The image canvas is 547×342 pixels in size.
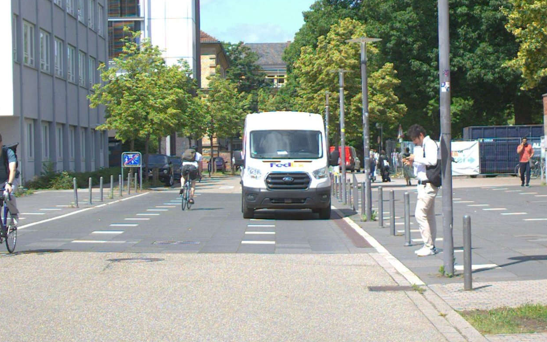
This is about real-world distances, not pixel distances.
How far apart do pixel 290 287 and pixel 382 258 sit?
164 inches

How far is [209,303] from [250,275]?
3.15m

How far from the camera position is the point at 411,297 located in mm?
15143

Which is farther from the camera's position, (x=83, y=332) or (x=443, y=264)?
(x=443, y=264)

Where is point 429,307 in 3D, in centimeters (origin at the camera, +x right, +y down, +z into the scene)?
(149, 129, 1431)

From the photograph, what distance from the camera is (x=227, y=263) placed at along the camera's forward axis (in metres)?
19.4

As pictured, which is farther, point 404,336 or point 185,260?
point 185,260

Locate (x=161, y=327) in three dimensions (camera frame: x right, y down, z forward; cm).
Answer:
(-95, 131, 1263)

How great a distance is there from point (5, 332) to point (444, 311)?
417 centimetres

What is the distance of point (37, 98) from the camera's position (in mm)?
64227

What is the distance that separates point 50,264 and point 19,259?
0.84m

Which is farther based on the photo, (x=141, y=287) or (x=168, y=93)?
(x=168, y=93)

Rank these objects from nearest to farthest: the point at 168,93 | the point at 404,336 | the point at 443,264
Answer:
1. the point at 404,336
2. the point at 443,264
3. the point at 168,93

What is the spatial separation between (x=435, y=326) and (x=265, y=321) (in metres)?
1.49

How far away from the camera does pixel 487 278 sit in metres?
16.8

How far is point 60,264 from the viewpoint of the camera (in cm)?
1887

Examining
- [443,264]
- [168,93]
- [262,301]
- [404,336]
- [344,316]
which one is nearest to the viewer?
[404,336]

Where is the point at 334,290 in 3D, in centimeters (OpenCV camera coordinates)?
(65, 126, 1587)

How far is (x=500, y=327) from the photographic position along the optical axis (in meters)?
12.6

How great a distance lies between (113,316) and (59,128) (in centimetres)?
5957

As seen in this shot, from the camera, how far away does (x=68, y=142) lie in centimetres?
7311

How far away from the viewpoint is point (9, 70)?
61.9 meters

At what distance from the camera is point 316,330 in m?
12.5
